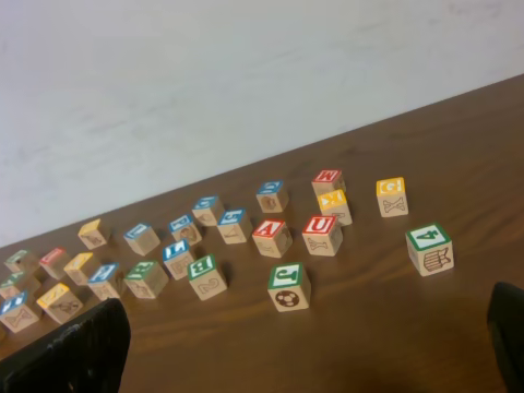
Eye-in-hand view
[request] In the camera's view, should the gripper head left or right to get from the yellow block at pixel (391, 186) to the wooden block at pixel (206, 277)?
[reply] left
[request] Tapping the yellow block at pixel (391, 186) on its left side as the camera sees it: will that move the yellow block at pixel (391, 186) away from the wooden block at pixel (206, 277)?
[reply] yes
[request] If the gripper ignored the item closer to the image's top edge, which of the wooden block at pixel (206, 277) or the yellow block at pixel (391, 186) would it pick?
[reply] the wooden block
